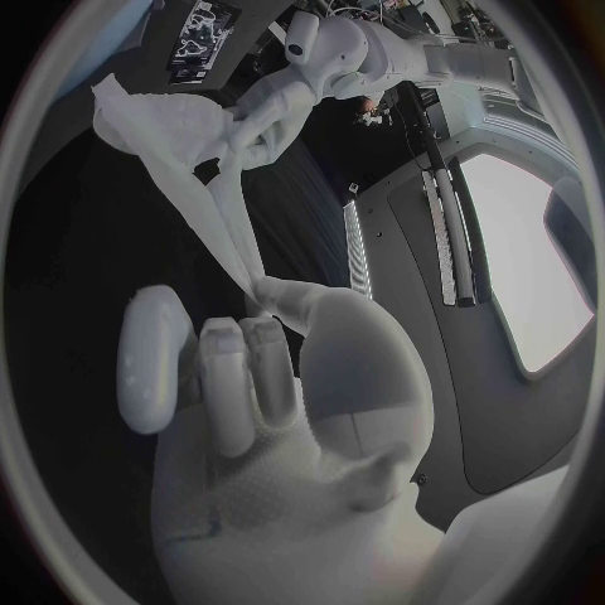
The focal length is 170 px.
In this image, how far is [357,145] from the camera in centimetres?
215.0

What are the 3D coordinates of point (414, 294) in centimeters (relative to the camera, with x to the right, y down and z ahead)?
(104.7, -5.6, 131.3)

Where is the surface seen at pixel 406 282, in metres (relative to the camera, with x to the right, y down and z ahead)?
(1.038, -0.146, 1.418)

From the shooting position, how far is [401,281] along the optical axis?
4.782 ft

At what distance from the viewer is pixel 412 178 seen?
1.88m

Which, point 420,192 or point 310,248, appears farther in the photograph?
point 420,192

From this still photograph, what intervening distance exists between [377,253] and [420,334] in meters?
0.95

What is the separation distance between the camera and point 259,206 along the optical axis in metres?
0.92

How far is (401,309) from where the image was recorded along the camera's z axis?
4.430ft

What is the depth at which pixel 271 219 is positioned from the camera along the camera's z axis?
979 millimetres

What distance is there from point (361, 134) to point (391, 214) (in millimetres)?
1199

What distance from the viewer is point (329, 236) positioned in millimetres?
1687

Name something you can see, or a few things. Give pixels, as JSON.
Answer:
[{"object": "mask", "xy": [175, 132]}]

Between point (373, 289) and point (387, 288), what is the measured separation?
0.491ft

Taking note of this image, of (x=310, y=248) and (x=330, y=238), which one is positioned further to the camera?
(x=330, y=238)

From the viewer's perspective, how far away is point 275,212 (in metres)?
1.03

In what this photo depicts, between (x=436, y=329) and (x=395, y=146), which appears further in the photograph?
(x=395, y=146)

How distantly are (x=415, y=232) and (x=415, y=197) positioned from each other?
55.8 cm
